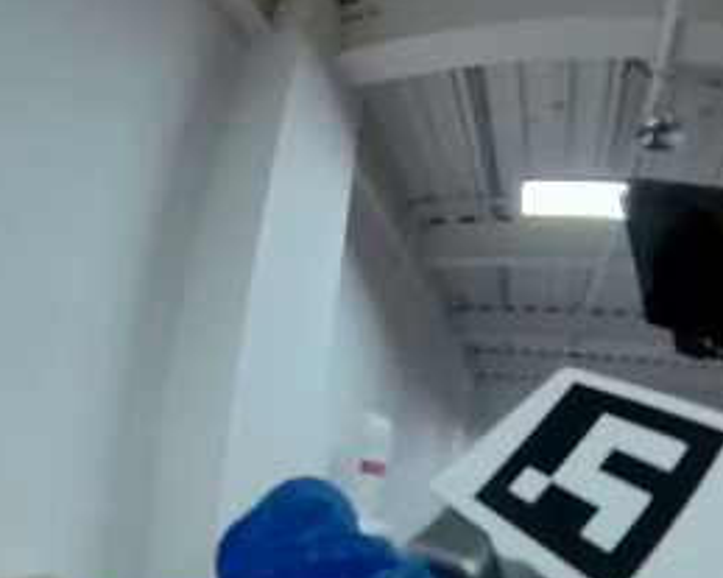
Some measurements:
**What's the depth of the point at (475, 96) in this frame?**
Roughly 2.10 meters from the viewpoint.

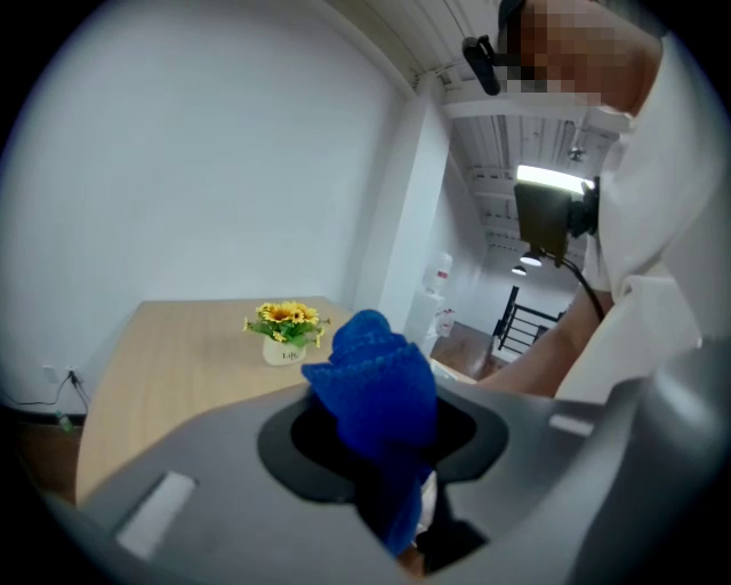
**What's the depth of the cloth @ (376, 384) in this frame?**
Roughly 0.06 meters from the viewpoint.

